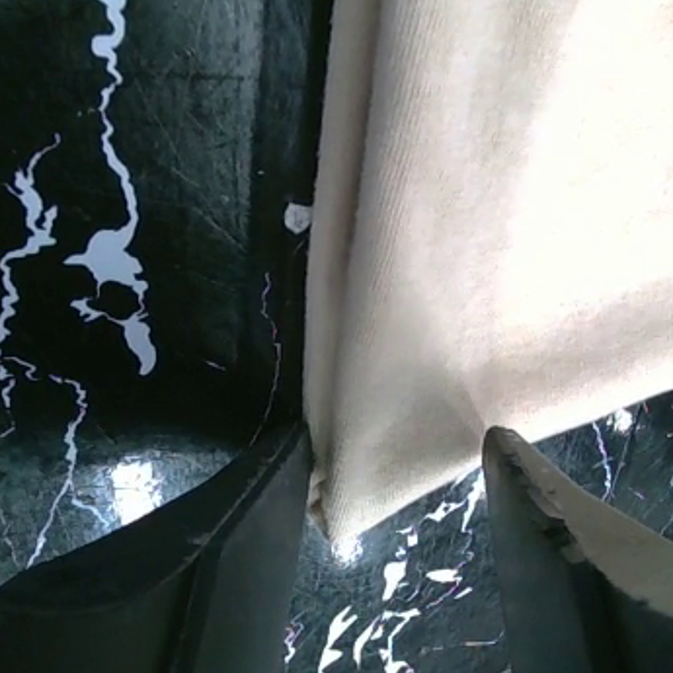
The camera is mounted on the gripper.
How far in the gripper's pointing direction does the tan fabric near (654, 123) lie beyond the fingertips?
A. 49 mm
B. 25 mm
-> A
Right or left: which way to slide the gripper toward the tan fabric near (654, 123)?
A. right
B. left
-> A
